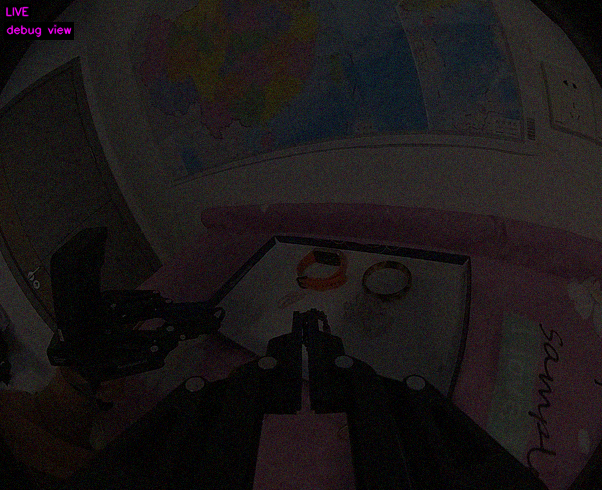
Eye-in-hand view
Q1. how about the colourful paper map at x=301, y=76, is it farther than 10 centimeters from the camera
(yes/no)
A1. yes

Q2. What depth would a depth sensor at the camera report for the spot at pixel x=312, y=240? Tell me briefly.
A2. Approximately 34.1 centimeters.

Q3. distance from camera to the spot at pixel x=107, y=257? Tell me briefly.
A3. Close to 102.5 centimeters.

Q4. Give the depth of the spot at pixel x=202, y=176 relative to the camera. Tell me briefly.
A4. Somewhere near 56.9 centimeters.

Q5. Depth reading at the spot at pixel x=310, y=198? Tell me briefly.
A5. Approximately 41.4 centimeters.

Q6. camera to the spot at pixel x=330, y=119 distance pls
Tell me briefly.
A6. Roughly 29.2 centimeters.

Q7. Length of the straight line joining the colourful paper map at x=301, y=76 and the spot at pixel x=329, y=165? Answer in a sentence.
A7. It's about 15.5 centimeters.

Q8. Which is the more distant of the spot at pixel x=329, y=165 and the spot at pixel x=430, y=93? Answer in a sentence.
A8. It's the spot at pixel x=329, y=165.

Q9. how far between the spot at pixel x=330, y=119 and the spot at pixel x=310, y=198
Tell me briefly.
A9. Best guess: 15.6 centimeters.

